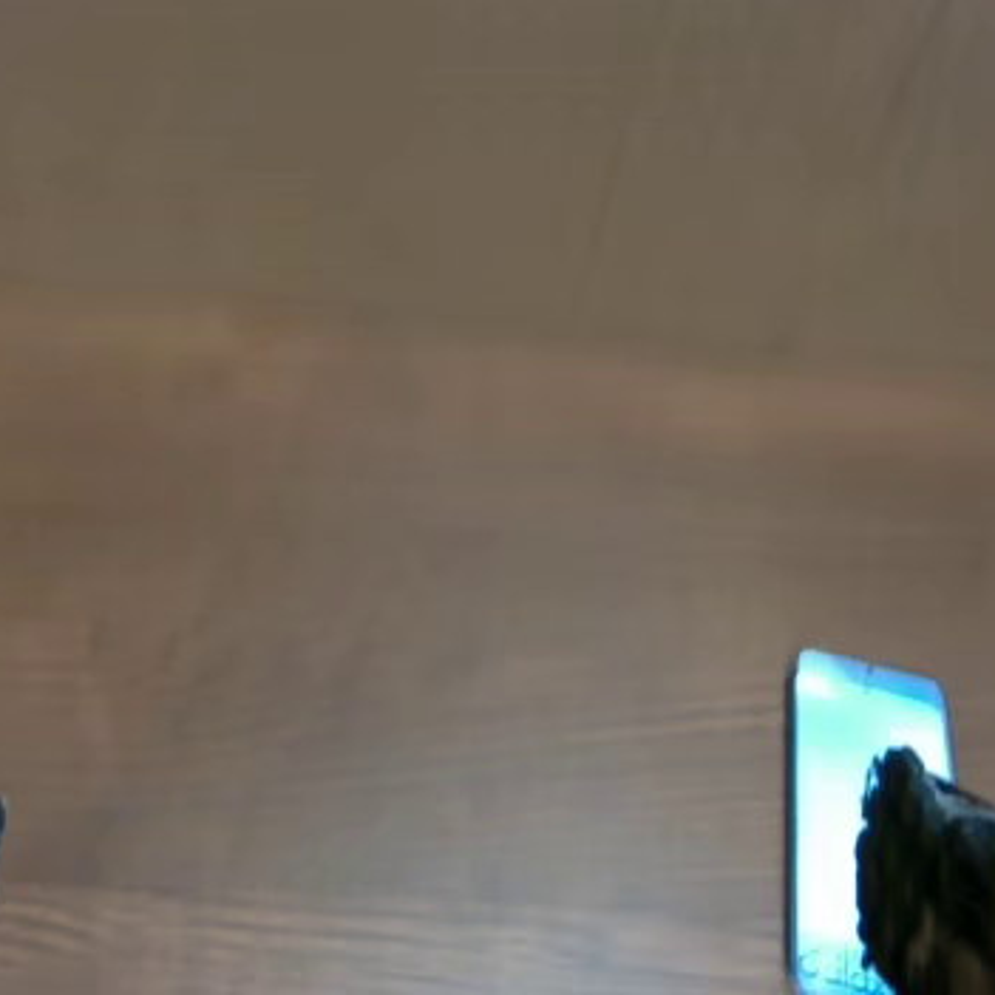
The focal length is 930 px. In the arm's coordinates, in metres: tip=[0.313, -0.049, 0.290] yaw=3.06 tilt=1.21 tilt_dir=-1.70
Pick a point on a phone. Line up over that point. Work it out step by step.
Phone: pixel (868, 710)
Going straight down, the gripper lands: below the picture
Offset right in the picture ≈ 0.250 m
Offset up in the picture ≈ 0.188 m
Picture right, in the arm's axes = (cos(yaw), sin(yaw)) = (cos(3.06), sin(3.06)) = (-0.997, 0.082)
Picture up, in the arm's axes = (-sin(yaw), cos(yaw)) = (-0.082, -0.997)
Move = offset right × picture right + offset up × picture up = 0.250 × (-0.997, 0.082) + 0.188 × (-0.082, -0.997) = (-0.265, -0.167) m
Goal = tip + move = (0.313, -0.049) + (-0.265, -0.167) = (0.048, -0.216) m
Distance to move = √((-0.265)² + (-0.167)²) = 0.313 m
Already lined up (within 0.02 m)? 0.313 ≥ 0.02, so no
